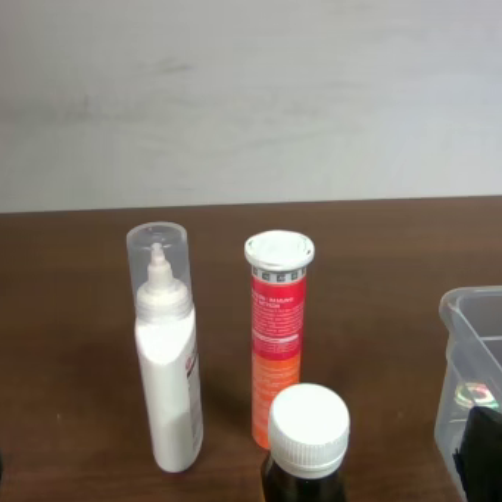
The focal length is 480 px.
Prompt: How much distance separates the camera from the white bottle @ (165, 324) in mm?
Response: The depth is 243 mm.

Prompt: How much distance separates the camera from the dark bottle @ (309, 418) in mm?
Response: The depth is 175 mm.

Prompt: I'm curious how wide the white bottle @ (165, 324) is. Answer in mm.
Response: 29 mm or so.

